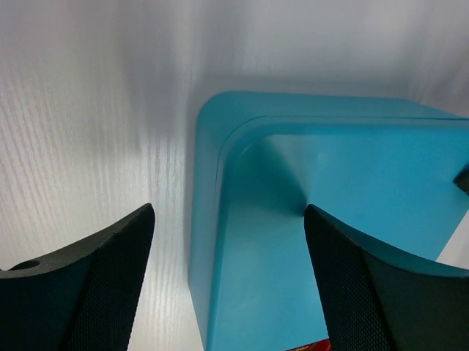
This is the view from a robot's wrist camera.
Operator: The rounded teal plastic box at (352, 190) sideways from the fingers: how far?
Robot: Right by 0.067 m
Operator: How far in front of the end effector tip, along its axis, is the rounded teal plastic box at (352, 190)?
Robot: Approximately 0.012 m
